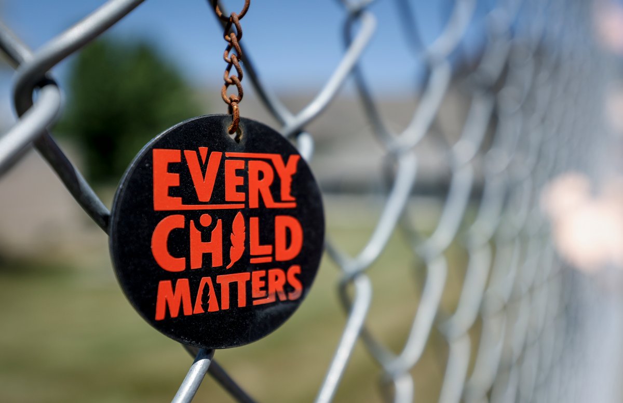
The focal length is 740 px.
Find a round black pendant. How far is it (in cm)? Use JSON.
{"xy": [217, 232], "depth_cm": 14.4}
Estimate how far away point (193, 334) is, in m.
0.143
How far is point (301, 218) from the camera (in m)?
0.163
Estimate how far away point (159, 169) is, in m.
0.136
